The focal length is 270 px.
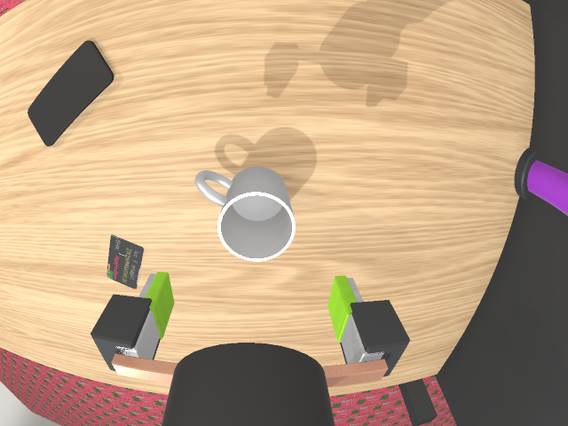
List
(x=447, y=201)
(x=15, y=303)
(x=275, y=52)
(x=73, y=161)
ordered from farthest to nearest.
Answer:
(x=15, y=303) > (x=447, y=201) > (x=73, y=161) > (x=275, y=52)

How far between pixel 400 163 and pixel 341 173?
0.080 m

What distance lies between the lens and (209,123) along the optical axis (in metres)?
0.283

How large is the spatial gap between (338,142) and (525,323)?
0.451m

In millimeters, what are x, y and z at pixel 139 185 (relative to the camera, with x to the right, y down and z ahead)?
(-178, -35, 304)

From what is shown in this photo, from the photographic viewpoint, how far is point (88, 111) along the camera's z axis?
0.257 m

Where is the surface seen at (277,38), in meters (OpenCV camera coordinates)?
(-0.003, -0.186, 0.250)

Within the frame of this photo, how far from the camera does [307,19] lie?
0.243 meters

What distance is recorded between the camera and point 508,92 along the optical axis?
0.932 ft

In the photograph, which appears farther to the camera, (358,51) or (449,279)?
(449,279)

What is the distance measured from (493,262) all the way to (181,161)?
55.5cm

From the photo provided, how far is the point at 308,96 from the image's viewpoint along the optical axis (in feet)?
0.918

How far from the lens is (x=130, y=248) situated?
339 millimetres

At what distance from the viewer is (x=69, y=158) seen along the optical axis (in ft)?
0.911

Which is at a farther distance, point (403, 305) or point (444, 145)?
point (403, 305)

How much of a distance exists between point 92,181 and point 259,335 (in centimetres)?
35.2

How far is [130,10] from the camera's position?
0.215 metres
